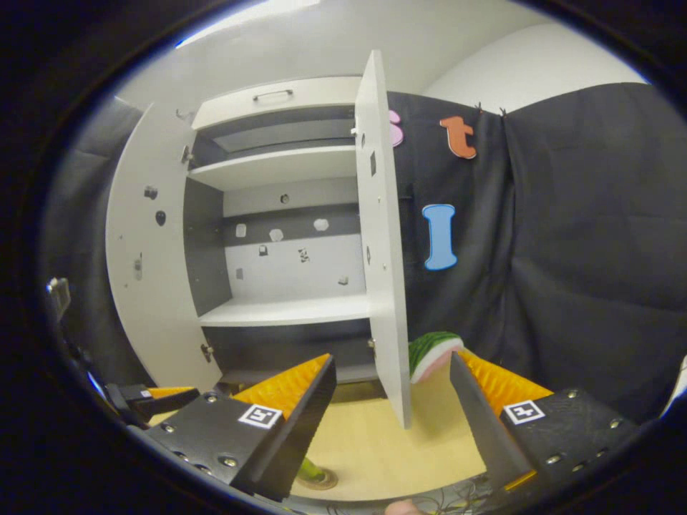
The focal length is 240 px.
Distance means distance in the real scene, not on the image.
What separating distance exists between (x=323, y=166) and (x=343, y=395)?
2.737 ft

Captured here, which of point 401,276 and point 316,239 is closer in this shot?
point 401,276

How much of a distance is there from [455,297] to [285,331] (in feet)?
2.46

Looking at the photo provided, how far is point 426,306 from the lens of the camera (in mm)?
946

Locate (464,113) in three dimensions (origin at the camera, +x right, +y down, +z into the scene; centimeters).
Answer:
(56.9, -86.3, 83.9)

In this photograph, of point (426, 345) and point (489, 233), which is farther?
point (489, 233)

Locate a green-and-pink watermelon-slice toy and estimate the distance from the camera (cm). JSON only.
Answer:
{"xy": [432, 352], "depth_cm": 65.9}

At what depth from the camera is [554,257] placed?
2.240ft

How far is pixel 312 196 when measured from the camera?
762 millimetres

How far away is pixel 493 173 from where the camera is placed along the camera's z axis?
870mm

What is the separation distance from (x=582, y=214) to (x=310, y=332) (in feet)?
4.01

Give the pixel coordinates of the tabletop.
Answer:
(375, 443)

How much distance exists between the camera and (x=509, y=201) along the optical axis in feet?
2.90

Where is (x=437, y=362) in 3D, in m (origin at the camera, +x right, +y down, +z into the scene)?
(0.312, 0.419, 0.674)

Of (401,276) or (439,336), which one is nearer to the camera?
(401,276)

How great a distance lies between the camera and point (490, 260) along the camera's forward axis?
0.93m

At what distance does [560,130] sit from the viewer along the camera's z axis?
0.51 metres

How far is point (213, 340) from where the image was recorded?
0.58 m

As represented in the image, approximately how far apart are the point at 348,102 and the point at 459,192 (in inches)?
26.18
